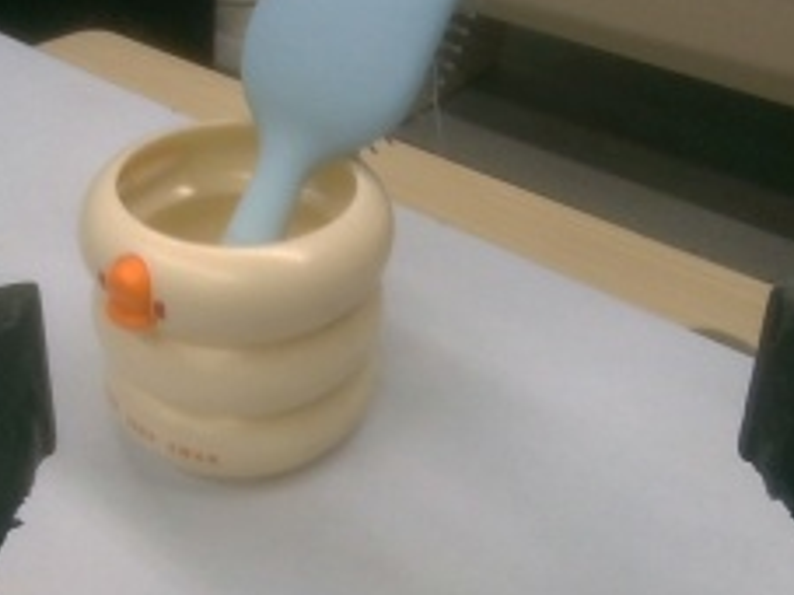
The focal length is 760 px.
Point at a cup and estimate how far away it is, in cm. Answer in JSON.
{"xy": [236, 344], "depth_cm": 23.0}
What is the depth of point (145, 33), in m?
1.577
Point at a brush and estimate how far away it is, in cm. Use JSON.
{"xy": [369, 1], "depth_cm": 23.9}
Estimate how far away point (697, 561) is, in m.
0.263
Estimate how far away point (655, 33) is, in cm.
152.3
